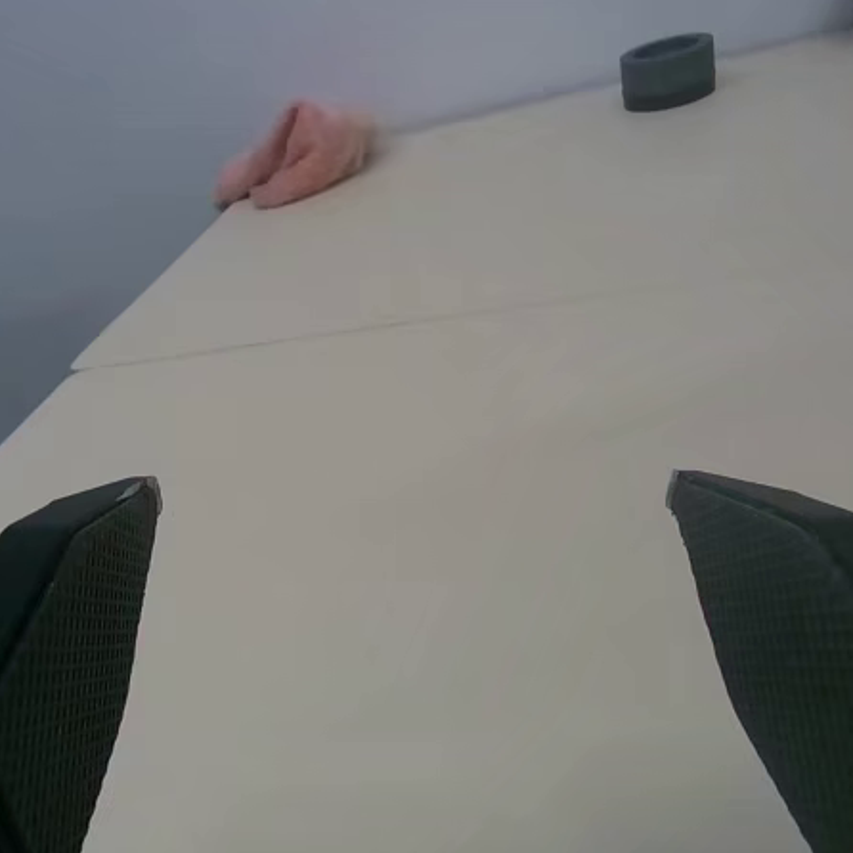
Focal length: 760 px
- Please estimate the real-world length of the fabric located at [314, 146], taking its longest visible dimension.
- 15.7cm end to end.
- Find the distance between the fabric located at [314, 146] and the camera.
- Close to 62.7cm.
